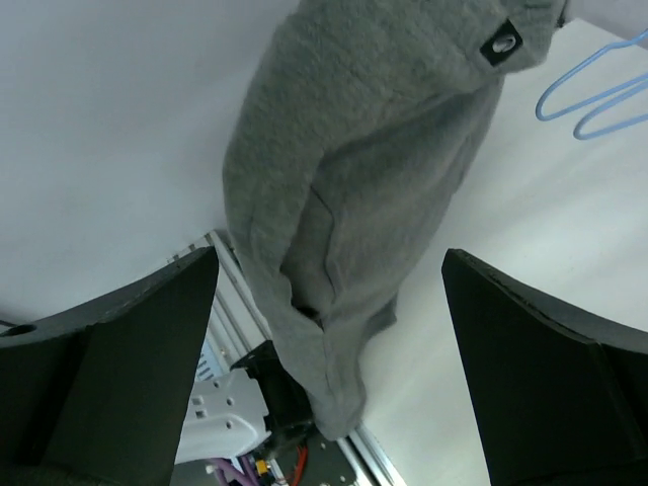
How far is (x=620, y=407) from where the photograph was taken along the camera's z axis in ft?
0.208

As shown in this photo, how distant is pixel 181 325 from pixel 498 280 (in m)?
0.091

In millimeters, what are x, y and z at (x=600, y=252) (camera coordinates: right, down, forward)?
(360, 30, 526)

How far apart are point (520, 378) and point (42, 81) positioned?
1.445 ft

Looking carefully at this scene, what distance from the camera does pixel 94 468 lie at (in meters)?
0.077

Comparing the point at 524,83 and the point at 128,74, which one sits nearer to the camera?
the point at 128,74

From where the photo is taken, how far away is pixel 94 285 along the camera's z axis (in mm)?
571

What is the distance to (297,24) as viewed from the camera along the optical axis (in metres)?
0.153

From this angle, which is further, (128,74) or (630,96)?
(630,96)

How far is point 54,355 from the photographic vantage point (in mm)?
65

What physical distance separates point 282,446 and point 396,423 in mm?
155

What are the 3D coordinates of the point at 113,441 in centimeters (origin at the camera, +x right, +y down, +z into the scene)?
(-4.5, 4.4, 8.3)

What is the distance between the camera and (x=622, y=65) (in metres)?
0.681

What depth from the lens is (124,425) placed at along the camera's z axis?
86 mm

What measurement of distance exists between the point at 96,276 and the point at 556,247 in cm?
63.7

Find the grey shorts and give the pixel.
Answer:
[354, 203]

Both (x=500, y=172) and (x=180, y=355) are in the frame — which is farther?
(x=500, y=172)

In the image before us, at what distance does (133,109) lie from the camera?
1.424 feet
